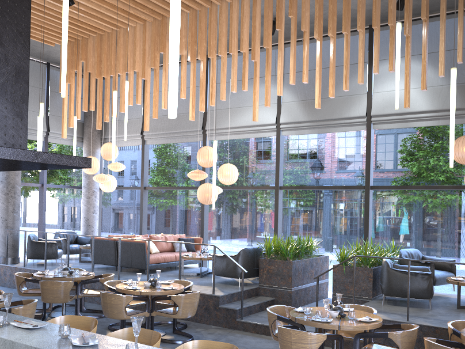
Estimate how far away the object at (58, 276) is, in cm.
895.5
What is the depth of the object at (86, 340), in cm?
344.2
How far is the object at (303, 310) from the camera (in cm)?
644.5
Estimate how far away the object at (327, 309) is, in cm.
602.7
